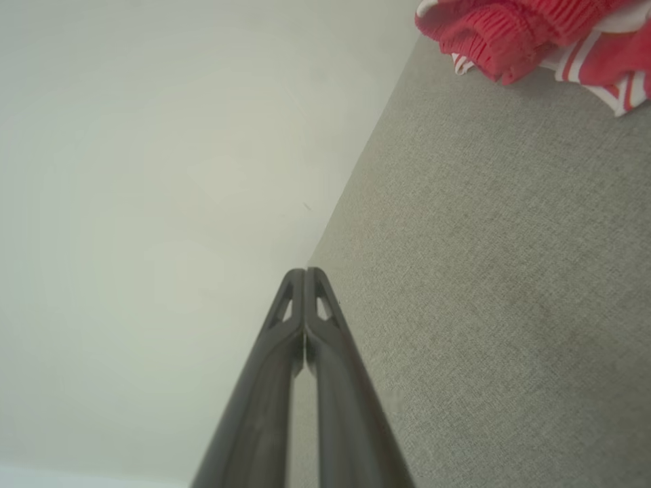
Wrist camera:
the point at (420, 314) depth value:
0.237 meters.
the point at (571, 240) depth (from camera):
0.162 meters.
farther from lens, the point at (647, 365) or the point at (458, 463):
The point at (458, 463).
further back: the point at (576, 453) or the point at (358, 217):
The point at (358, 217).
camera depth of the point at (401, 357):
0.240 meters.
